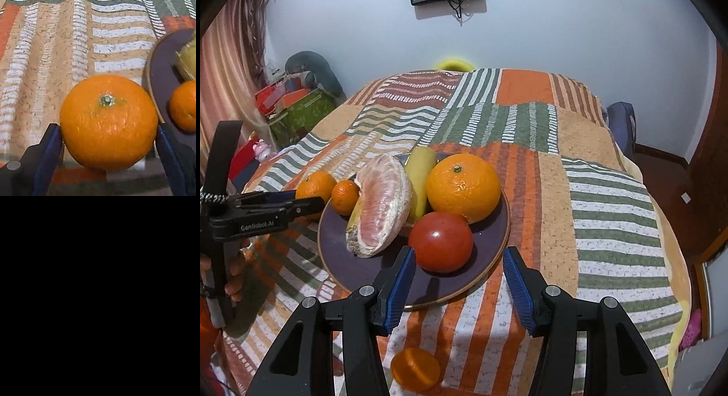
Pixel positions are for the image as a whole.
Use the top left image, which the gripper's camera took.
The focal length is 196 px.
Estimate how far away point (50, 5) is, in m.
0.22
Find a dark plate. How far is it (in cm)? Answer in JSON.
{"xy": [160, 63], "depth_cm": 16.8}
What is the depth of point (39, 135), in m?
0.13
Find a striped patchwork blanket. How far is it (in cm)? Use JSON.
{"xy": [14, 51], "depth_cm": 16.5}
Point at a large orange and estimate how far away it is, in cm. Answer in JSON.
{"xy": [109, 122], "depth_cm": 10.0}
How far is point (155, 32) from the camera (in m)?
0.23
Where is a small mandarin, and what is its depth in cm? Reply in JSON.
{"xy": [194, 106], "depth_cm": 12.0}
